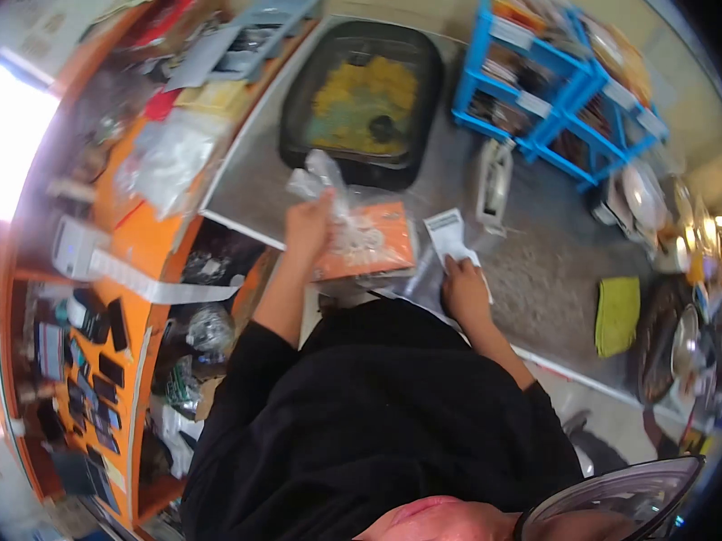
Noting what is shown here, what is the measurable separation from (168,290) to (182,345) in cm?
65.4

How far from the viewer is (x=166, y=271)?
62.4 cm

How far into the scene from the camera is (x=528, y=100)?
371 millimetres

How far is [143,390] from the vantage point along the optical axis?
61.8 centimetres

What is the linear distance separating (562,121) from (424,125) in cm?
32.0

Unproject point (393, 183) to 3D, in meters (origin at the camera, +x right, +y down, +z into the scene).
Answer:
(0.068, -0.177, 0.550)

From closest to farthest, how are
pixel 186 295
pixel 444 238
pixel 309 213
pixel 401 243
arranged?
pixel 309 213, pixel 401 243, pixel 444 238, pixel 186 295

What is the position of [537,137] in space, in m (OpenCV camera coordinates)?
(0.405, -0.293, 0.482)

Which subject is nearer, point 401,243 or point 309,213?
point 309,213

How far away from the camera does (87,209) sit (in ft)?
1.97

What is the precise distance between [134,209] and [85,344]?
0.53 metres

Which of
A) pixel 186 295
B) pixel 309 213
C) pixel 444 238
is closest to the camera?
pixel 309 213

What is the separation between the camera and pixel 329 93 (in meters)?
0.55

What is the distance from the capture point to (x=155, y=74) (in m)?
0.60

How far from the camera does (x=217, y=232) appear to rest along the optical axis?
44.44 inches

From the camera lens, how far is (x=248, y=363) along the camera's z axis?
33.6 cm

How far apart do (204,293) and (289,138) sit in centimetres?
61.8

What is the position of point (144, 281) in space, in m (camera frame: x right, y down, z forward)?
(-0.591, 0.032, 0.598)

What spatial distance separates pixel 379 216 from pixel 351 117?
276 millimetres

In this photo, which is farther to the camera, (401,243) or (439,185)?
(439,185)

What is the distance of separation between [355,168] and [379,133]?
9.8 cm

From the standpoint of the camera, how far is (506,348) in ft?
1.32
